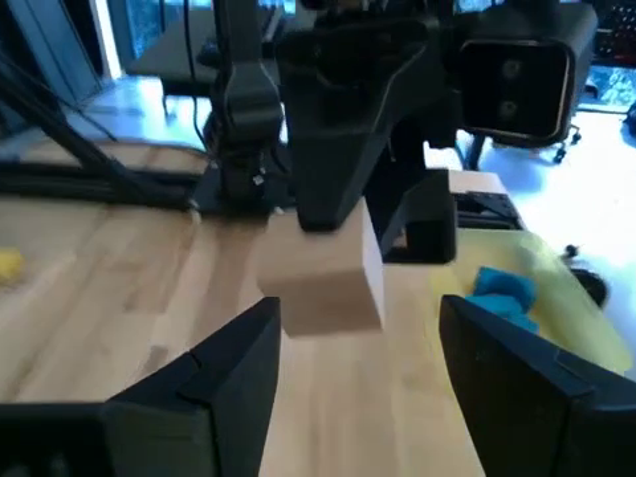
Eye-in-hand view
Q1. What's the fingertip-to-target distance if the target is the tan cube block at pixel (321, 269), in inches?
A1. ~0.7 inches

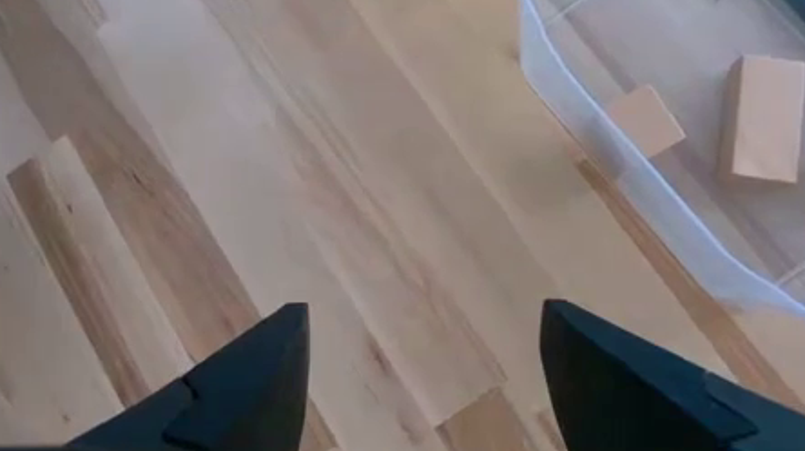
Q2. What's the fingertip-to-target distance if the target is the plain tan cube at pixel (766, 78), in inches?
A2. ~10.4 inches

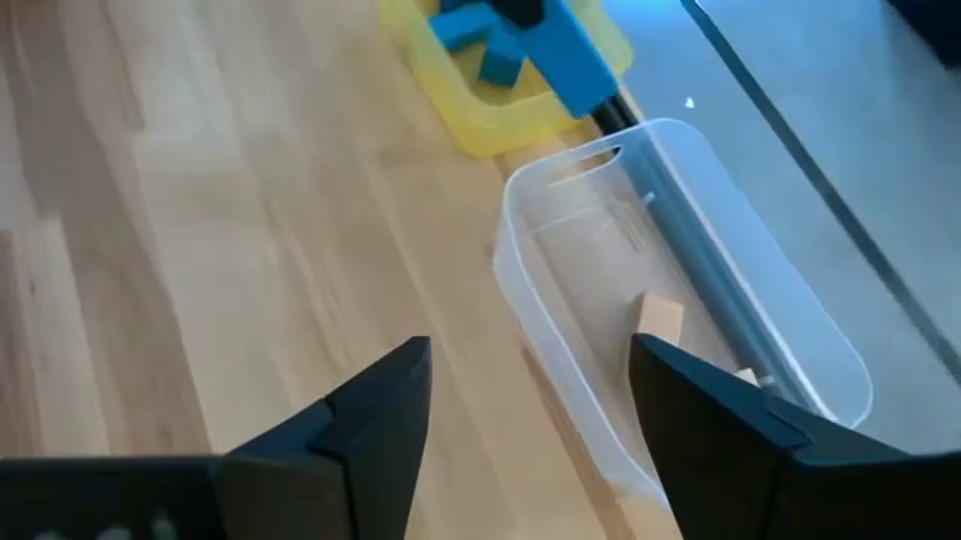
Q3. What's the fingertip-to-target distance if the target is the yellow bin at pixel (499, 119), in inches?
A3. ~9.5 inches

